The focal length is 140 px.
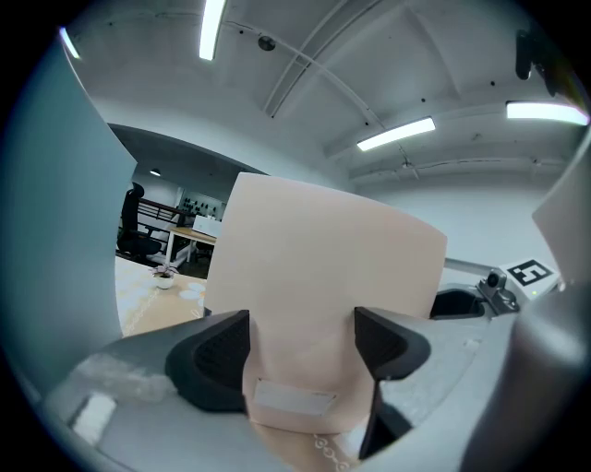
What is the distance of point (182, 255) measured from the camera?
2.254 meters

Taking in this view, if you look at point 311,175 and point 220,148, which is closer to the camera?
point 220,148

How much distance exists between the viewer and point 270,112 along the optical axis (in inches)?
83.74

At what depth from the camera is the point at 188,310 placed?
0.308 metres

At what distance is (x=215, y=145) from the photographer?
1.871 metres

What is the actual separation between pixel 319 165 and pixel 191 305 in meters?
3.302

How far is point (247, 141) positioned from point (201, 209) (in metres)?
6.163

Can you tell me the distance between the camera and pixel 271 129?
7.462 feet

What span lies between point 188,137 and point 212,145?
444mm

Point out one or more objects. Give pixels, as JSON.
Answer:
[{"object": "box", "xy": [322, 267]}]

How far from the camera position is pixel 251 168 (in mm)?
2274

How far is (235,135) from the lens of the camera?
199.7 cm

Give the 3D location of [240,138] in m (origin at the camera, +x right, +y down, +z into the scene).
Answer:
(-1.061, -1.834, 2.049)

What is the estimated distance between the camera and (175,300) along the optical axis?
315 mm

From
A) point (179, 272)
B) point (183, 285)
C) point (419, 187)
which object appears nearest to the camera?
point (183, 285)

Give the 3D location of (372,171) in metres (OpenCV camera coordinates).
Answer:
(1.635, -1.595, 2.758)

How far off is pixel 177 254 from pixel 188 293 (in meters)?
2.681

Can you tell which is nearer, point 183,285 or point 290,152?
point 183,285
